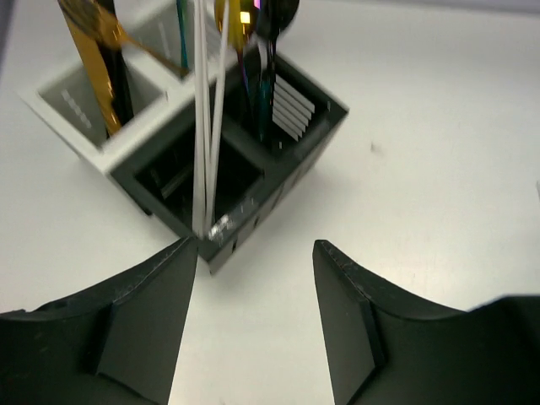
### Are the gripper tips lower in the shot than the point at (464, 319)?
No.

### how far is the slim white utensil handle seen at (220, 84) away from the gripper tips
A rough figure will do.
~17 centimeters.

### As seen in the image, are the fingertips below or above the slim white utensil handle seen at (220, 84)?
Below.

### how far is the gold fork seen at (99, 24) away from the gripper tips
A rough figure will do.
~23 centimeters.

